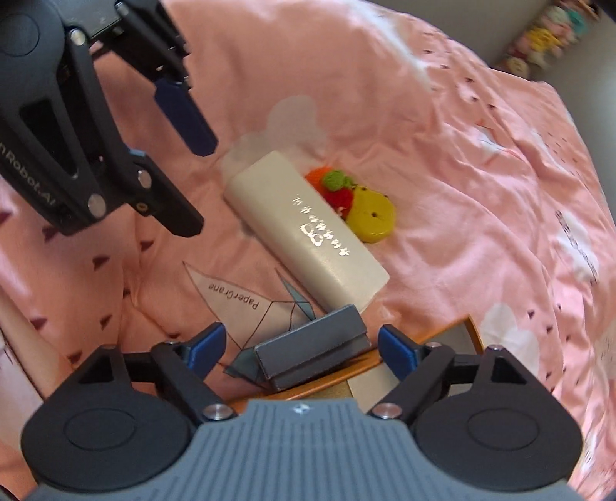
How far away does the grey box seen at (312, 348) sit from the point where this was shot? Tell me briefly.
That's 178 millimetres.
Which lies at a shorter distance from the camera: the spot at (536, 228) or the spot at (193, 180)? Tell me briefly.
It's the spot at (193, 180).
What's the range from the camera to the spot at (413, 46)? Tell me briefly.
It's roughly 349 millimetres from the lens.
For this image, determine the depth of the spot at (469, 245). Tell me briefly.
299 millimetres, roughly.
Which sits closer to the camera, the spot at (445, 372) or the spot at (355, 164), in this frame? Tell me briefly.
Going with the spot at (445, 372).
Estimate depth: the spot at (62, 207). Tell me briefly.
I'd estimate 61 millimetres.
